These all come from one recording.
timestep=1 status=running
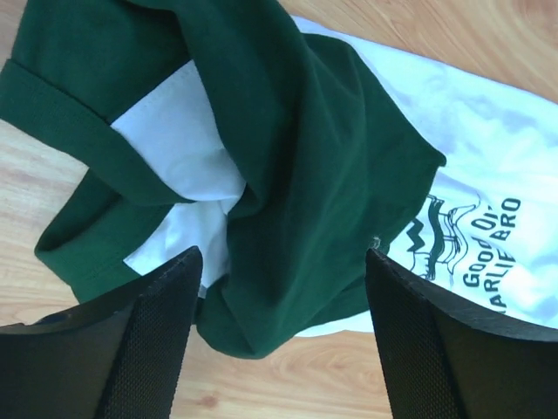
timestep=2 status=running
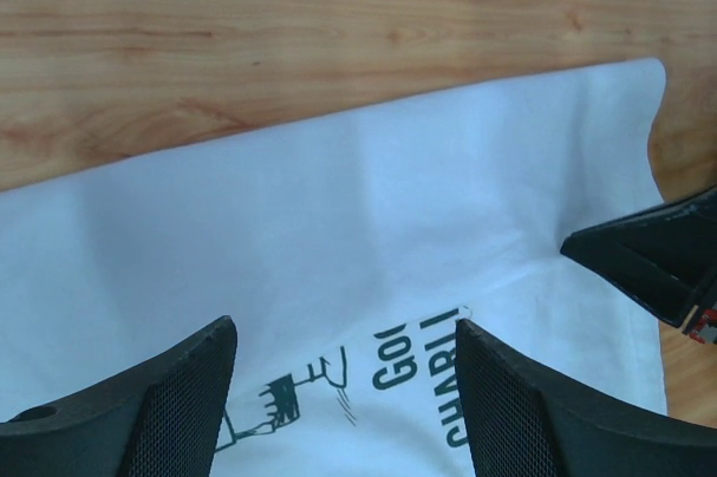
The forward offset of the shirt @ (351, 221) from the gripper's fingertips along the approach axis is 10.4 centimetres.
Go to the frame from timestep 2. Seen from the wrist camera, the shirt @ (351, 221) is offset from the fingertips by 0.3 centimetres right.
